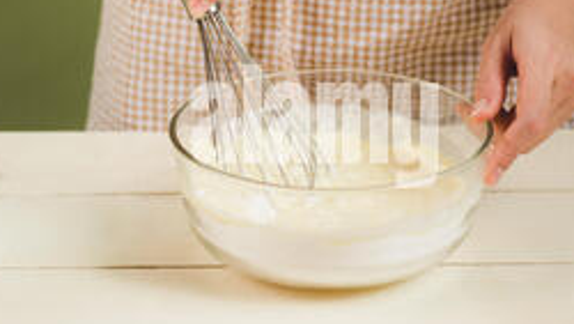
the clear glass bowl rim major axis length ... 0.20 m
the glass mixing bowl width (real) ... 0.19 m
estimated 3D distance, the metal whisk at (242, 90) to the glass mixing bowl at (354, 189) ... 0.18 m
